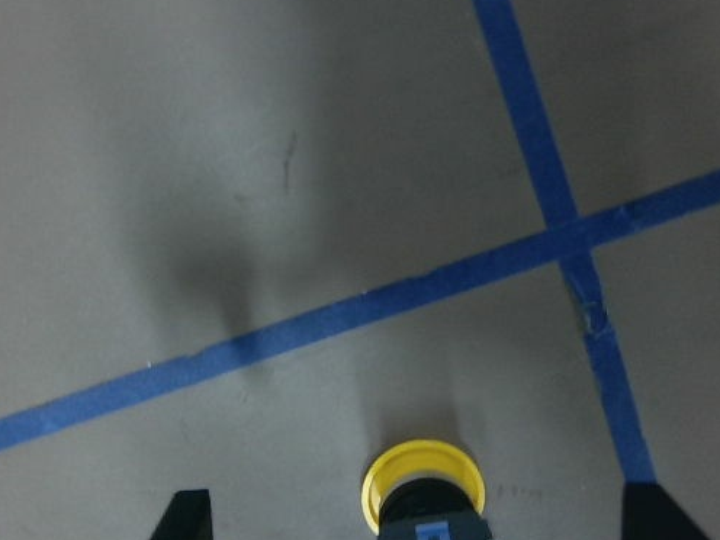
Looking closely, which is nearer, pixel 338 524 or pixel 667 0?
pixel 667 0

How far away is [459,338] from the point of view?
209 millimetres

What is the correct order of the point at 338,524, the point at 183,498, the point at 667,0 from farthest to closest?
the point at 338,524
the point at 667,0
the point at 183,498

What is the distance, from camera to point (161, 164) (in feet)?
0.641

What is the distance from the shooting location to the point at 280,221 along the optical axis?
0.200m

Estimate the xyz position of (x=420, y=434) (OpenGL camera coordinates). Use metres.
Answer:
(0.019, -0.052, -0.215)

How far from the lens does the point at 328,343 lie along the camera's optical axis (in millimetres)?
208

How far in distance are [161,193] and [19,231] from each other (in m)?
0.044

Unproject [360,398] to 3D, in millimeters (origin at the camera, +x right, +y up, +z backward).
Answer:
(0, -40, -212)

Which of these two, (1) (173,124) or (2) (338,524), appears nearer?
(1) (173,124)

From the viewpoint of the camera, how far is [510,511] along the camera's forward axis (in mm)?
222

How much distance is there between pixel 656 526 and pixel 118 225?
0.158 meters

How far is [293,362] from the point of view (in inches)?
8.23

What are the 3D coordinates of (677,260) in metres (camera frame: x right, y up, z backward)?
(0.097, 0.003, -0.205)

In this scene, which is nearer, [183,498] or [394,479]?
[183,498]

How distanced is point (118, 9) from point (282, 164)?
6.2 cm

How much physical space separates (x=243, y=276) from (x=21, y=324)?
6.9 centimetres

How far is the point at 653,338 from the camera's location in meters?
0.210

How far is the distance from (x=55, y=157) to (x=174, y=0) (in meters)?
0.056

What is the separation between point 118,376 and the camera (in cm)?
20.8

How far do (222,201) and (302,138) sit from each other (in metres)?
0.030

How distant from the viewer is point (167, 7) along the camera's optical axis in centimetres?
18.6

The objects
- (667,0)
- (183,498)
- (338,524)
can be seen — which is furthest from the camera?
(338,524)
